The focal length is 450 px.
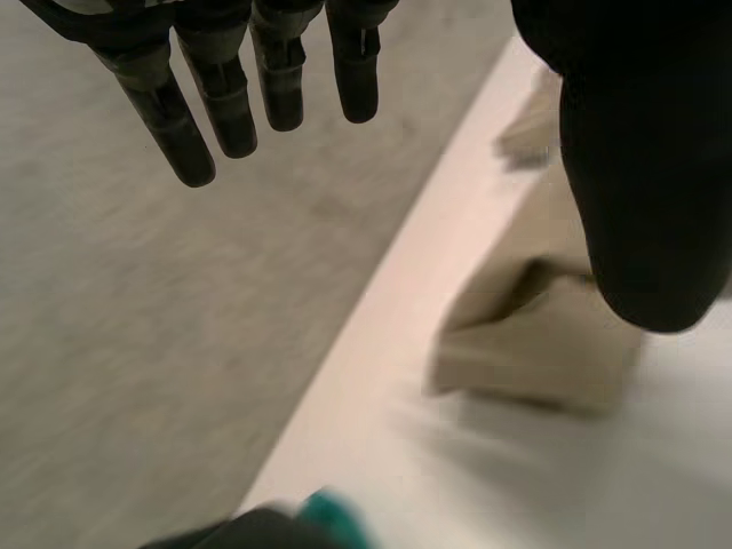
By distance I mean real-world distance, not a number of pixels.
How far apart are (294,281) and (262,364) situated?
0.113 m

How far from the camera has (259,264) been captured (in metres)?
0.577

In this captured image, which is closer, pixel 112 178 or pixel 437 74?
pixel 112 178

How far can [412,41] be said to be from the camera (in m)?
0.688

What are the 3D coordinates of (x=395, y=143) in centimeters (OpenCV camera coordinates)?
(4.1, -19.9, 66.3)

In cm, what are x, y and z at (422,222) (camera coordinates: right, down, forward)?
(7.2, -7.3, 58.3)

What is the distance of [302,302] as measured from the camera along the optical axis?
0.594 metres

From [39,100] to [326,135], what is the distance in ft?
1.100

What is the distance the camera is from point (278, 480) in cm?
48.4

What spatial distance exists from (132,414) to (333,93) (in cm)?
48.8

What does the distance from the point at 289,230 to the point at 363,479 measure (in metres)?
0.351

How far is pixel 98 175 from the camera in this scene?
20.29 inches

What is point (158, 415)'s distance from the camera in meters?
0.520

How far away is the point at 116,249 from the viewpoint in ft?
1.693

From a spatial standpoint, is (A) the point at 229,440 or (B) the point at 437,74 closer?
(A) the point at 229,440

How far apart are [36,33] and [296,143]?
311mm

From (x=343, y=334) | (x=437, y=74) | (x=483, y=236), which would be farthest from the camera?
(x=437, y=74)

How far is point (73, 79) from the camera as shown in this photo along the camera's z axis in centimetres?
51.3

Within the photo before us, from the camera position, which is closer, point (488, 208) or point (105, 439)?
point (488, 208)

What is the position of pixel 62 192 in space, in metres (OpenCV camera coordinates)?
(-0.343, -0.096, 0.500)

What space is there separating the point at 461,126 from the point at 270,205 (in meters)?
0.327

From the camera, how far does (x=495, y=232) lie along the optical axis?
15.17 inches

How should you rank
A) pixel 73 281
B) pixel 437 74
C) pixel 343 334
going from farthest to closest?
pixel 437 74 > pixel 343 334 > pixel 73 281
